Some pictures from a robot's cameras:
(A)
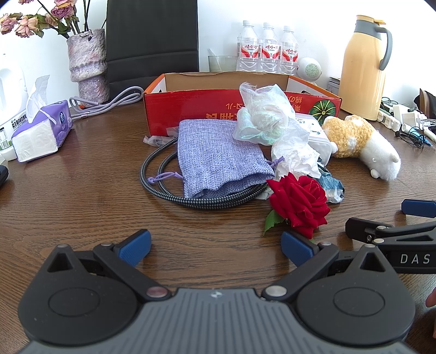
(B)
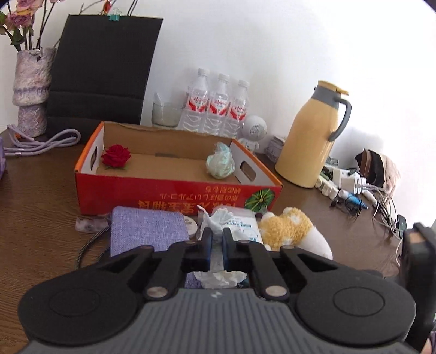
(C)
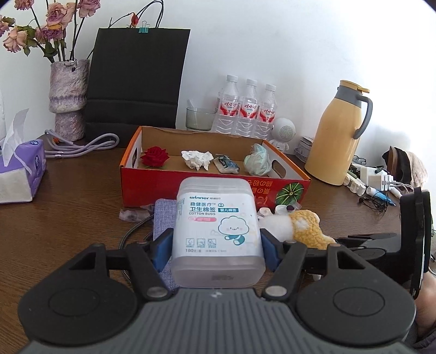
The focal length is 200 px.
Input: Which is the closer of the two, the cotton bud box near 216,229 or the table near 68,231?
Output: Should be the cotton bud box.
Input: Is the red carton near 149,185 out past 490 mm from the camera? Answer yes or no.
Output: No
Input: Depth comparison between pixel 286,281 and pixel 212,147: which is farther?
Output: Pixel 212,147 is the farther one.
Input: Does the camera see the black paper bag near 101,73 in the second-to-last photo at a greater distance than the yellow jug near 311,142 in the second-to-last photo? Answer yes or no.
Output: No
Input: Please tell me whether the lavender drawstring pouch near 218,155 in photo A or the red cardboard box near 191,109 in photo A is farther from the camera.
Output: Farther: the red cardboard box
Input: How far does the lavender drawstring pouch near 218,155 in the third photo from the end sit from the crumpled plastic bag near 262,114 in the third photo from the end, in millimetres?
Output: My estimate is 64 mm.
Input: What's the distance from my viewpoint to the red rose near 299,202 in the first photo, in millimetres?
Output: Around 142 mm.
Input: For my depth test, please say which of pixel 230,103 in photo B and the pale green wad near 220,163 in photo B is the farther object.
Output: Pixel 230,103 in photo B is further.
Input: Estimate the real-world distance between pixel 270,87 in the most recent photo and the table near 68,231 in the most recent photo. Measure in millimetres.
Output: Close to 626 mm.
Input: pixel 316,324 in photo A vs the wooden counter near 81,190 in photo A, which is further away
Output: The wooden counter near 81,190 in photo A is the more distant one.
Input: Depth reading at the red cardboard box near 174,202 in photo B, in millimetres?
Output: The depth is 286 mm.
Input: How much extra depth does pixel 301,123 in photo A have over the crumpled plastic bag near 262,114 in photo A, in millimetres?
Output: Around 43 mm deeper.
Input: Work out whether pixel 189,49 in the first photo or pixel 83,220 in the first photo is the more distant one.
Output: Probably pixel 189,49 in the first photo.
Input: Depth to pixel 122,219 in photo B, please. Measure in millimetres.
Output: 229 mm, roughly.
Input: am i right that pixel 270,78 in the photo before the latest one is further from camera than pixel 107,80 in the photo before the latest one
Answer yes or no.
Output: Yes
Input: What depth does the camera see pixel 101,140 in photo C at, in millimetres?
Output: Estimated at 453 mm.
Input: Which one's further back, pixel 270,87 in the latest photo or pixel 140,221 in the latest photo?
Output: Pixel 270,87 in the latest photo, I'd say.
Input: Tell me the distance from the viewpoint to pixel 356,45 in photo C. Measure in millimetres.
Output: Pixel 356,45 in photo C sits about 536 mm away.
